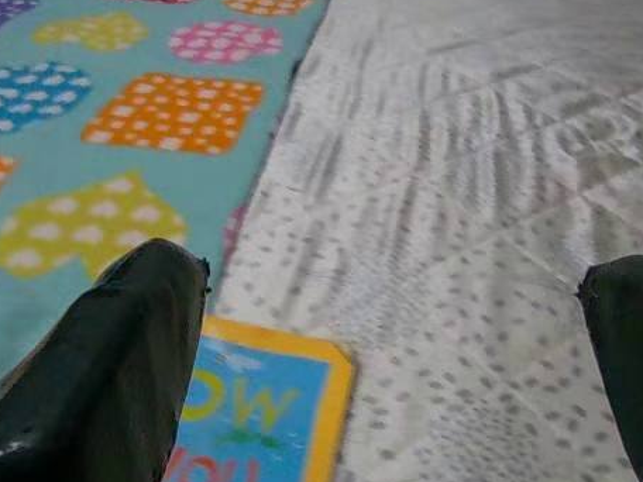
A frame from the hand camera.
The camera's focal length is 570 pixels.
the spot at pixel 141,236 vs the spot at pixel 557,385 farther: The spot at pixel 141,236.
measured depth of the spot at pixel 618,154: 50.8 centimetres.
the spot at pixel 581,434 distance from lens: 29.1 centimetres.
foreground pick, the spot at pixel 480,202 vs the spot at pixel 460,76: The spot at pixel 480,202.
